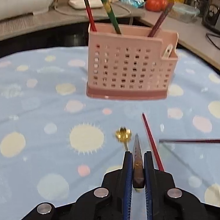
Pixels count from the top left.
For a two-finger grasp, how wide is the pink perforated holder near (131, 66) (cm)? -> About 18 cm, judging by the image.
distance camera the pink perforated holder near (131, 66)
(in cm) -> 36 cm or so.
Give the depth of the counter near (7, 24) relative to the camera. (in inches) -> I'd say 20 in.
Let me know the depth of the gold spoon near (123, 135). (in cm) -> 33 cm.
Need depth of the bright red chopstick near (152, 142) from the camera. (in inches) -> The camera is 13 in from the bright red chopstick near (152, 142).
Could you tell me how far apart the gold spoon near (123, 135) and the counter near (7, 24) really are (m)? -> Just about 0.60 m.
